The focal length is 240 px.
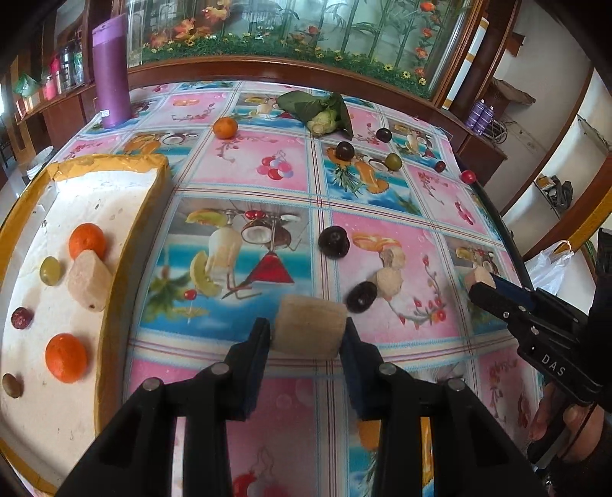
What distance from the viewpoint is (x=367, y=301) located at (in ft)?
0.526

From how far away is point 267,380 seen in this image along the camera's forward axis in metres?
0.132

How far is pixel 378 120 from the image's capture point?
0.375 metres

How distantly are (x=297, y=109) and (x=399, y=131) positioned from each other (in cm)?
20.8

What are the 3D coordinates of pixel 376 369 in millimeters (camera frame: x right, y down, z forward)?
(26, 37, 73)

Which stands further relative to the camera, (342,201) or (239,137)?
(239,137)

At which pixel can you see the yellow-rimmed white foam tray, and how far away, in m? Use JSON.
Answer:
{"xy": [115, 291], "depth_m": 0.103}

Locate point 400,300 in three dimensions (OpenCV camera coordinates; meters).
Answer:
(0.082, 0.031, 0.184)

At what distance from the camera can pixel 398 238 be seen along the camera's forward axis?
0.222 metres

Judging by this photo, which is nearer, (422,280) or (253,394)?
(253,394)

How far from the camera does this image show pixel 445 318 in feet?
0.601

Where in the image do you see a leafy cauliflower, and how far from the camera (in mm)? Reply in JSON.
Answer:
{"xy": [325, 114], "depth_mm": 285}

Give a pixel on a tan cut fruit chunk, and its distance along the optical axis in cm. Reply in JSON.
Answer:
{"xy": [309, 330], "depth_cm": 10.8}

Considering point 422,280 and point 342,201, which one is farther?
point 342,201

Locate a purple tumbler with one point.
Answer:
(111, 72)

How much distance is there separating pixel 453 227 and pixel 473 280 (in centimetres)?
13.5

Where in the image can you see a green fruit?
(50,270)

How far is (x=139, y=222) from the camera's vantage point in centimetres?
13.0

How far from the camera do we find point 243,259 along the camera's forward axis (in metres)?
0.174

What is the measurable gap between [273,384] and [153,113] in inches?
17.71

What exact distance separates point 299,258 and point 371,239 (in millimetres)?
75

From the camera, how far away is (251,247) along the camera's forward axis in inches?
7.14
